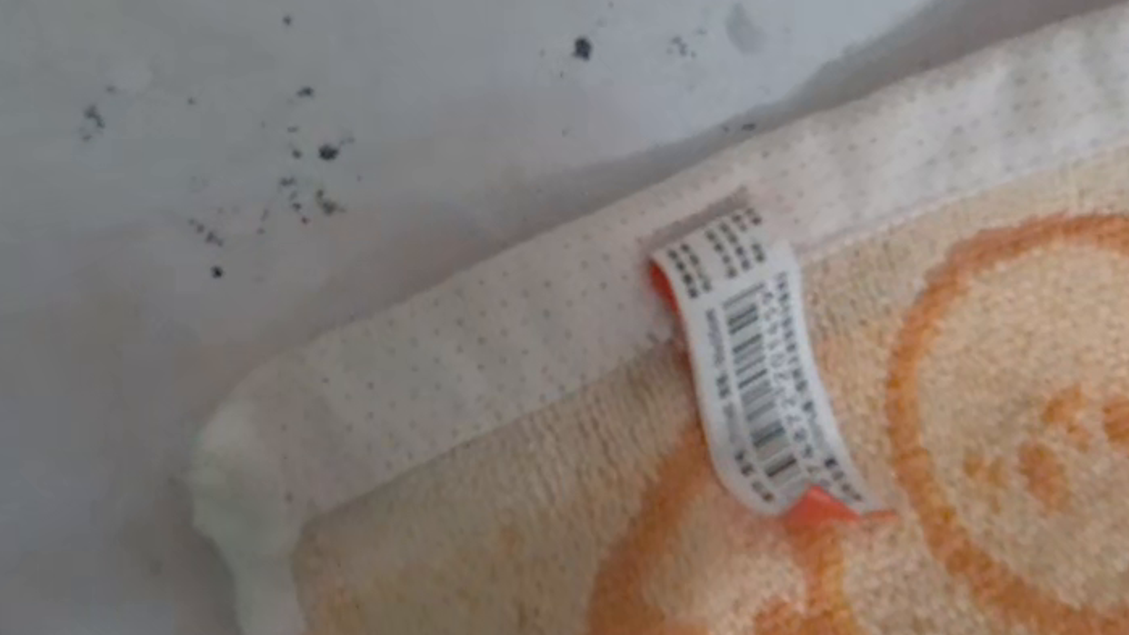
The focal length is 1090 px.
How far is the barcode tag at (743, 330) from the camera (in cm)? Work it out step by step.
Real span ≈ 3.3 cm
Endpoints: (708, 222), (798, 501)
Apparent span = √((798 - 708)² + (501 - 222)²) = 293 px
Depth = focal length · real span / apparent span = 1090 · 3.3 / 293 = 12.3 cm
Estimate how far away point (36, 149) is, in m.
0.10
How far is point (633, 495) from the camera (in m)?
0.12
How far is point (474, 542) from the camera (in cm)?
12.0
